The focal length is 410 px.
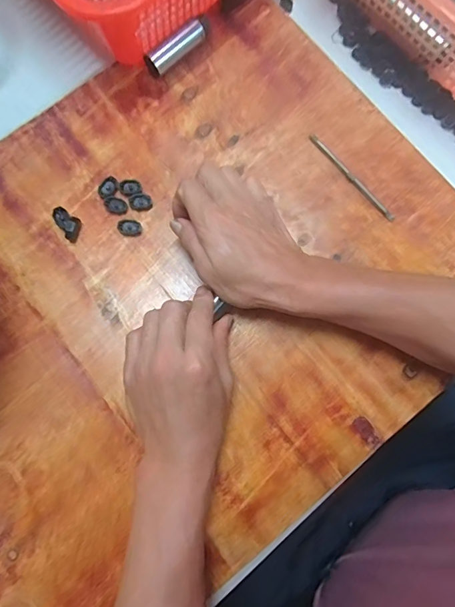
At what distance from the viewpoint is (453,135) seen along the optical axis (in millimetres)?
427

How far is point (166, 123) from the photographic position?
1.354 feet

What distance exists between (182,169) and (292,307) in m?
0.18

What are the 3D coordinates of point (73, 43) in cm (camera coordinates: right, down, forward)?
(-16.7, -28.2, 44.0)

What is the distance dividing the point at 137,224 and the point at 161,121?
113 mm

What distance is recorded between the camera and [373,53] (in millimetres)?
437

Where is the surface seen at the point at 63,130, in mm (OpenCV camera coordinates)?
(-165, -174, 409)

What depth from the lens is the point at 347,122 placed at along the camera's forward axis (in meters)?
0.41

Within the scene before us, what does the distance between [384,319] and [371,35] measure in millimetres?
327

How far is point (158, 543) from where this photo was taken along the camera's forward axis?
0.29 meters

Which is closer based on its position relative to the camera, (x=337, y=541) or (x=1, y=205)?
(x=1, y=205)

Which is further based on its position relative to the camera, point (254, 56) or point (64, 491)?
point (254, 56)

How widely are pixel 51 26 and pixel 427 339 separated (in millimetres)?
488

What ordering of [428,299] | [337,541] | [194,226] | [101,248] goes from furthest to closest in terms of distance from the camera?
[337,541], [101,248], [194,226], [428,299]

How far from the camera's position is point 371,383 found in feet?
1.22

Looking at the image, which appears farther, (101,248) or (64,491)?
(101,248)

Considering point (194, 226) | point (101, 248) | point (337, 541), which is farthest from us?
point (337, 541)

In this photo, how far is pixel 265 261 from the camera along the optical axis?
13.16 inches

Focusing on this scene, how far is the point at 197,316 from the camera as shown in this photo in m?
0.32

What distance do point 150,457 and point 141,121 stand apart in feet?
1.05

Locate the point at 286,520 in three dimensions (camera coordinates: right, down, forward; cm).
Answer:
(5.1, 18.7, 34.9)

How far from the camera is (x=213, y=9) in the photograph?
0.43 meters

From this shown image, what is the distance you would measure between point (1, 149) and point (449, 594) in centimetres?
51.5
